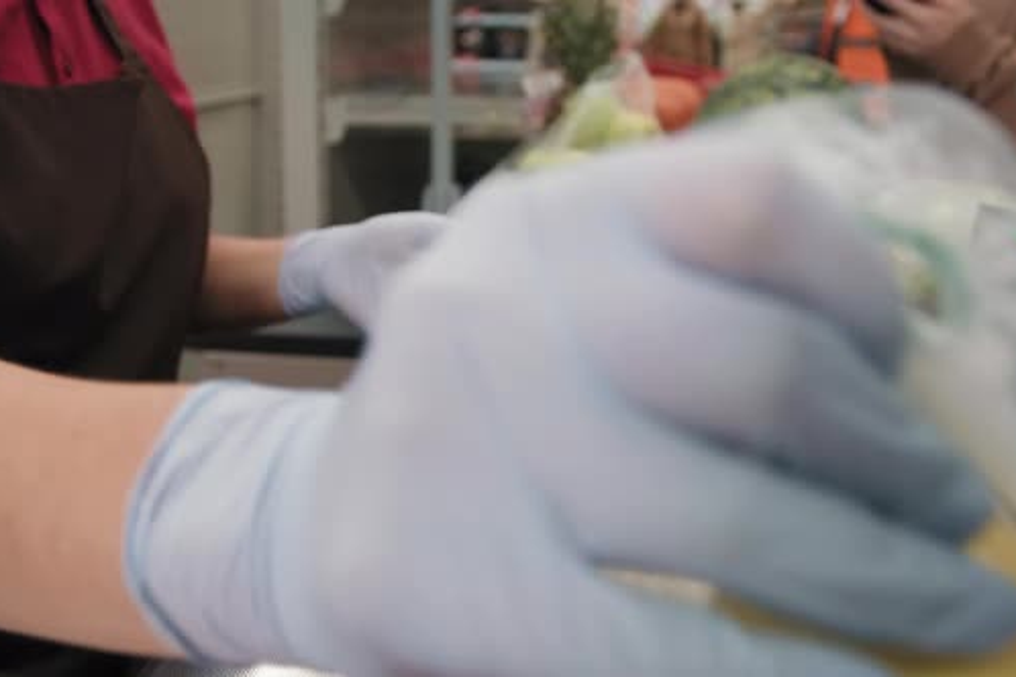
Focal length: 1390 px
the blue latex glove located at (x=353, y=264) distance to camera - 991mm
